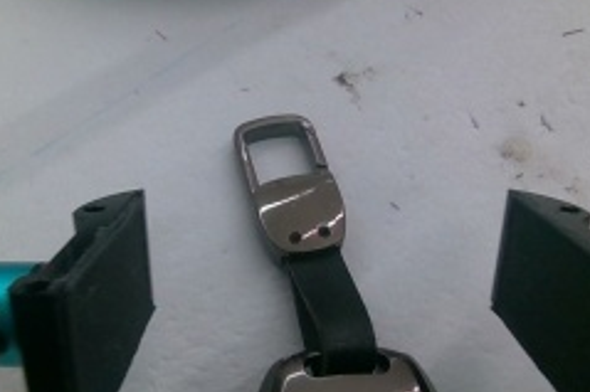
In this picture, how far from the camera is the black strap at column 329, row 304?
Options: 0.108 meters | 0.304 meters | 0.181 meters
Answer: 0.108 meters
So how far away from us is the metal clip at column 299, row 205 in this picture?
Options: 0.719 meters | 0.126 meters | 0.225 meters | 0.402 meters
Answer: 0.126 meters
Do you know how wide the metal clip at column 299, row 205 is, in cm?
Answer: 2.0 centimeters
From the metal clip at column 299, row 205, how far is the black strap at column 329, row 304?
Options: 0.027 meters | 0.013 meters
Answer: 0.027 meters
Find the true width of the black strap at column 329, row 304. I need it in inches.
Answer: 0.5 inches
